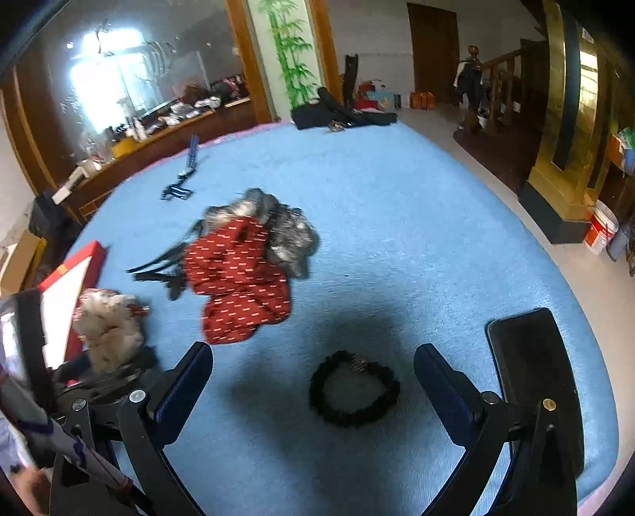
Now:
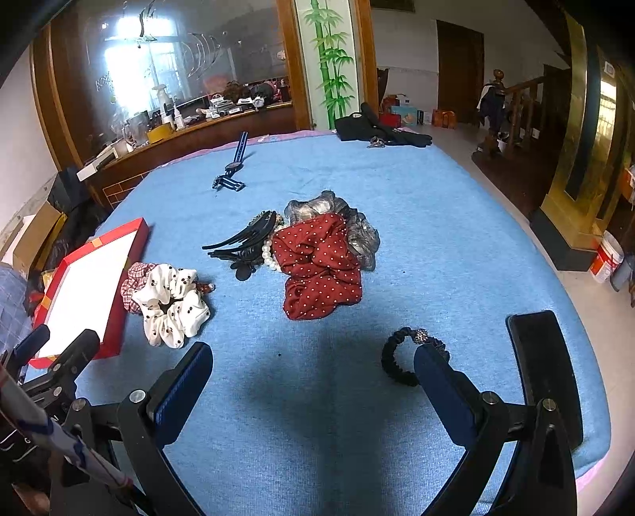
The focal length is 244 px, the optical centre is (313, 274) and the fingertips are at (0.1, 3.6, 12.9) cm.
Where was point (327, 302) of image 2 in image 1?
[243, 324]
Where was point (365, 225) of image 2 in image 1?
[301, 222]
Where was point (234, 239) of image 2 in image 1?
[162, 257]
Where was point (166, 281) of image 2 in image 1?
[98, 310]
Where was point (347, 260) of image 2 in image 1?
[257, 274]
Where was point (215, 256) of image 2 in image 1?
[140, 278]
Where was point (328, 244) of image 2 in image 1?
[237, 255]
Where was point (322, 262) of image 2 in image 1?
[232, 277]
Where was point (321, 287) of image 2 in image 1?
[235, 306]
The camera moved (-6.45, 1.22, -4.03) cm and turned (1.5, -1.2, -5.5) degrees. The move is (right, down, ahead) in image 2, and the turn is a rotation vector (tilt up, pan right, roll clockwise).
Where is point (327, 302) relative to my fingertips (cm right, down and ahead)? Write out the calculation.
Match in image 1: (243, 324)
Lens distortion: small
With the camera's turn undone = (243, 324) rotated by (-1.5, 1.2, 5.5) degrees = (243, 324)
Parallax in x = 243 - 327 = -84 px
Pixels from centre = 243 - 313 = -70 px
Depth = (focal length * move right - pixels from centre * move ahead) / parallax = (244 * (-6.45) - (-70) * (-4.03)) / (-84) = (-1573.8 - 282.1) / (-84) = -1855.9 / (-84) = 22.1 cm
Right of the camera = (x - centre x) * depth / focal length = (327 - 313) * 22.1 / 244 = 1.3 cm
Down from the camera = (y - centre y) * depth / focal length = (302 - 274) * 22.1 / 244 = 2.5 cm
From the fingertips = (right, down, depth) - fingertips = (1.3, 2.5, 22.1) - (0.1, 3.6, 12.9) = (1.2, -1.1, 9.2) cm
Would the fingertips close on that exact spot? no
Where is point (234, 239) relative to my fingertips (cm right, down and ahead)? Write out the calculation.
Match in image 1: (162, 257)
Lens distortion: too large to triangulate
Estimated depth: about 28.3 cm
Right of the camera: about -9.5 cm
Down from the camera: about -4.2 cm
From the fingertips = (right, down, depth) - fingertips = (-9.5, -4.2, 28.3) - (0.1, 3.6, 12.9) = (-9.6, -7.8, 15.4) cm
Would the fingertips close on that exact spot? no
